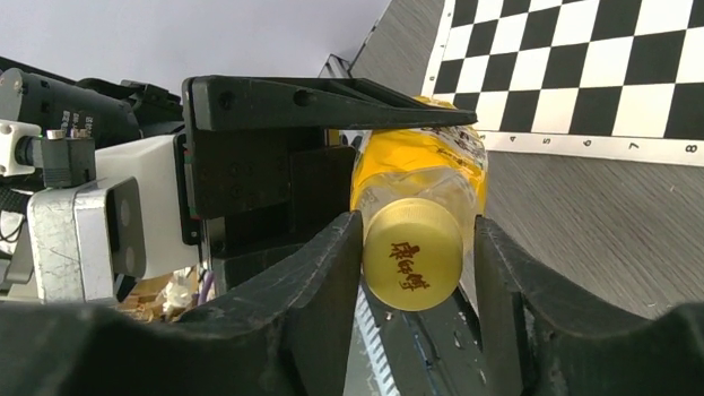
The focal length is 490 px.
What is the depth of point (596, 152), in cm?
34.2
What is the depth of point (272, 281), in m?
0.09
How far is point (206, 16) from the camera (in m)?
0.66
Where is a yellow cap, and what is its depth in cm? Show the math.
Position in the image: (414, 234)
Opposite edges: (413, 198), (413, 310)
Span in the image = 310 - 198 = 112 px
True span: about 3.3 cm
Distance = focal length * true span / span in the image = 490 * 3.3 / 112 = 14.4 cm
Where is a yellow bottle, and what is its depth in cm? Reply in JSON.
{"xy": [420, 181], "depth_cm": 17.3}
